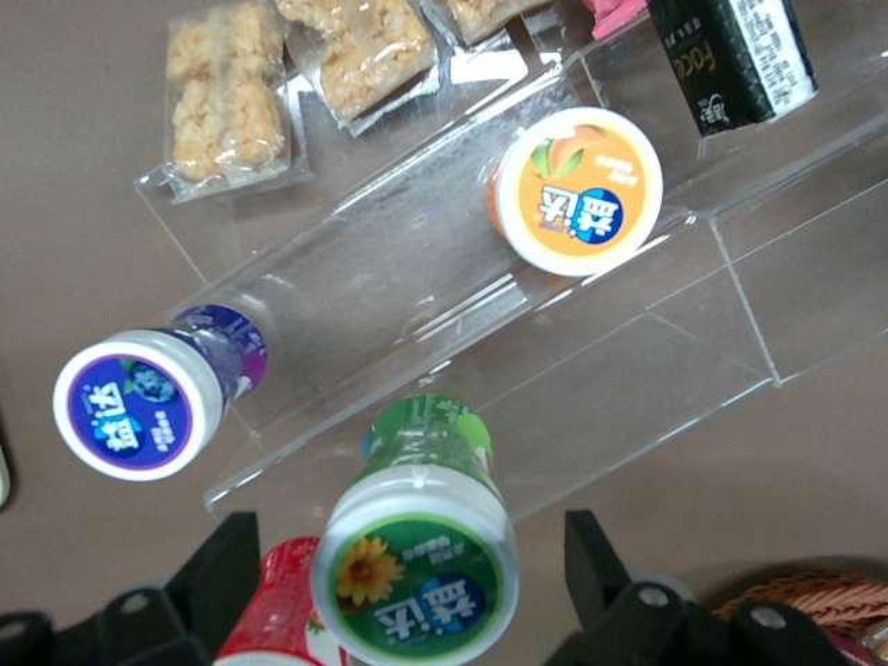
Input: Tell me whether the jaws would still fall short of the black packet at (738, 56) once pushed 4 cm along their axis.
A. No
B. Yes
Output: B. Yes
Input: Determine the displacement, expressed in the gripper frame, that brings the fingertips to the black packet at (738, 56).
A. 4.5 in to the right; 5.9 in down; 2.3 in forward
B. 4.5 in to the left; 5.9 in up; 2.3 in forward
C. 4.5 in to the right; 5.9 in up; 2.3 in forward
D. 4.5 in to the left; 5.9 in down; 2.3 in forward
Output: C. 4.5 in to the right; 5.9 in up; 2.3 in forward
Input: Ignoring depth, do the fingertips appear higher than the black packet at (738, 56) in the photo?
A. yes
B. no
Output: B. no
